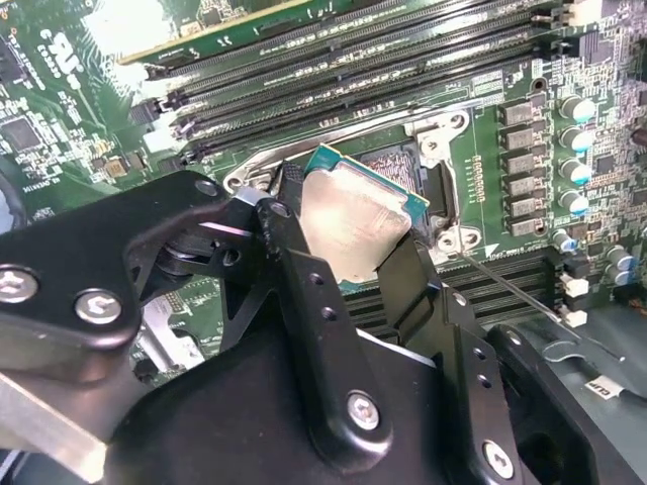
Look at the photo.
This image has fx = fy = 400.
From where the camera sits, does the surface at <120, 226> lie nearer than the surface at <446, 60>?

Yes

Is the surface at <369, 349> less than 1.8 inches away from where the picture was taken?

No

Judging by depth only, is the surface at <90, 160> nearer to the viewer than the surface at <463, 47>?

No

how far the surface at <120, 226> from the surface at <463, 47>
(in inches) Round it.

Just about 5 inches.

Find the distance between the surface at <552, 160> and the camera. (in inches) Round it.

Approximately 7 inches.

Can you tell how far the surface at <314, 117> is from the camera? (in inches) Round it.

6 inches, roughly.

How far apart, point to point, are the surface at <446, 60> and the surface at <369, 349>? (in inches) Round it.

~4 inches

